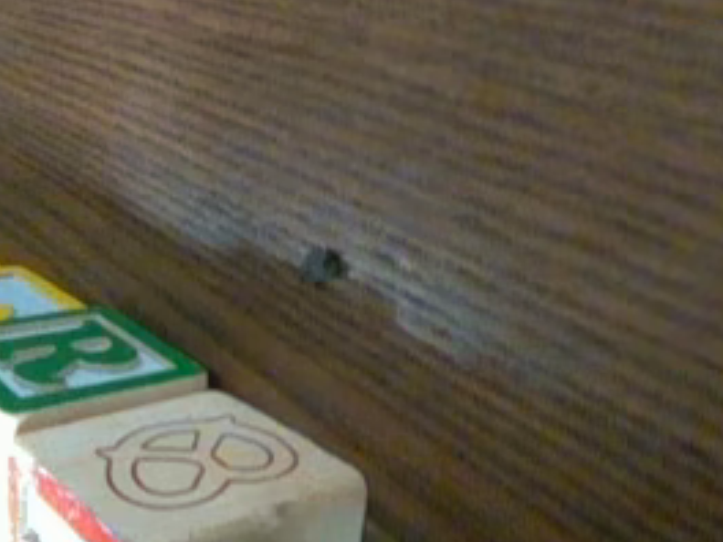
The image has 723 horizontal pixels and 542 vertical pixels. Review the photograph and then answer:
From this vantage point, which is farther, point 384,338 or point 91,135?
point 91,135

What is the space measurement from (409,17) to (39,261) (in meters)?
0.092

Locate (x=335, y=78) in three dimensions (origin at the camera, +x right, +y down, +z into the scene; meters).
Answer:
(-0.003, -0.021, 0.098)

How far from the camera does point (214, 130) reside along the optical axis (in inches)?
4.47

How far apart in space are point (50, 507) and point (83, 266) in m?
0.058

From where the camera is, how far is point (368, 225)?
0.315ft

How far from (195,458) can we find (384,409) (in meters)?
0.022

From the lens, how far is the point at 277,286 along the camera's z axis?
10.8 cm

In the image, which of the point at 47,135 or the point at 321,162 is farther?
the point at 47,135

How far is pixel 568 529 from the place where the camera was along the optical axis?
0.082 m

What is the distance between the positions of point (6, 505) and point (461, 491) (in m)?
0.054

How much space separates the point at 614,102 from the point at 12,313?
97 mm

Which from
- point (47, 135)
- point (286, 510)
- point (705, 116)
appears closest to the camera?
point (705, 116)

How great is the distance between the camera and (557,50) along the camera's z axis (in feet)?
0.258

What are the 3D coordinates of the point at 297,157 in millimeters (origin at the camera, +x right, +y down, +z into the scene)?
(-8, -13, 103)

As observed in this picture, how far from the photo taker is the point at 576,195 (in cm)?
7.9

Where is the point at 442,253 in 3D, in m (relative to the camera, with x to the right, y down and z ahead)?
(0.008, -0.002, 0.089)

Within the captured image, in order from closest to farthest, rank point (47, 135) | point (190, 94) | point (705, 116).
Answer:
point (705, 116), point (190, 94), point (47, 135)

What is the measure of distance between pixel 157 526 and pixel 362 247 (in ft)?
0.119

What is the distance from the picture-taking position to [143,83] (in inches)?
4.87

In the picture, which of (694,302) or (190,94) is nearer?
(694,302)

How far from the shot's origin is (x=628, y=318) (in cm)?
7.6

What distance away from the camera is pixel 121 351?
0.121 metres
